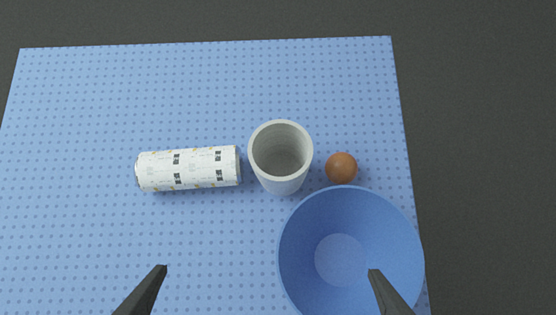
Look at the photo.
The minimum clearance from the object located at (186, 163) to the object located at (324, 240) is 9 centimeters.
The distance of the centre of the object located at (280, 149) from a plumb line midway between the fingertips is 13 centimeters.
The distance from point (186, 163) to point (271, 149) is 11 centimeters.
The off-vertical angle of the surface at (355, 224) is 37°.
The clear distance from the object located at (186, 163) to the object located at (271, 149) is 2 centimeters.
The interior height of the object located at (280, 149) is 10 centimeters.
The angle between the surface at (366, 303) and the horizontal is 55°.
